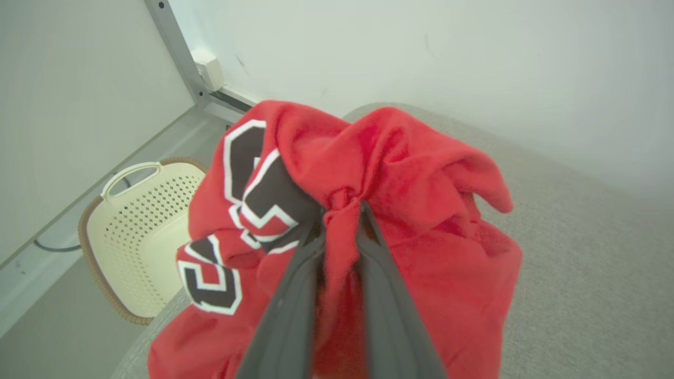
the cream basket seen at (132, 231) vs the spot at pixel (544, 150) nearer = The spot at pixel (544, 150).
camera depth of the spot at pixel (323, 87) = 53.4cm.
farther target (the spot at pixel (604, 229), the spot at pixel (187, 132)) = The spot at pixel (187, 132).
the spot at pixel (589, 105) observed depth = 33.3cm.
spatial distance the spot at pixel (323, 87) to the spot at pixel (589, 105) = 43.8cm.
